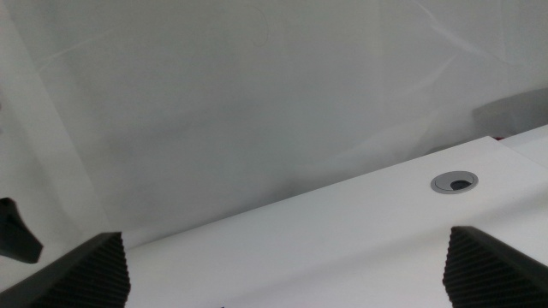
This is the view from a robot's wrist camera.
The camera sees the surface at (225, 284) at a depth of 471 millimetres.
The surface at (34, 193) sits 592 millimetres from the camera.
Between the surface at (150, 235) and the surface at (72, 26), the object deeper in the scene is the surface at (150, 235).
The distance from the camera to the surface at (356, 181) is 599 millimetres.
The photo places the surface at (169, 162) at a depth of 595 millimetres.
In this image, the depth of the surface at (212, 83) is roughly 564 millimetres.
